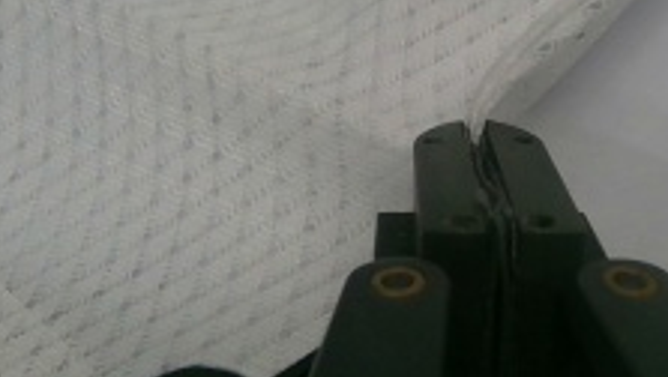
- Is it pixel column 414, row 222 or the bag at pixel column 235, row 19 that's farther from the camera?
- The bag at pixel column 235, row 19 sits farther back.
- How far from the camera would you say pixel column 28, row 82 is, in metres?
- The depth is 0.154 metres.
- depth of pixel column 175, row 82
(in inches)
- Its depth is about 5.5 inches.
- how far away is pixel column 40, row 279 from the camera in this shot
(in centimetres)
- 12.7 centimetres or so.
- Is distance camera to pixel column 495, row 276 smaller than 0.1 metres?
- Yes.
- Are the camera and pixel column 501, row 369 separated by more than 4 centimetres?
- Yes.
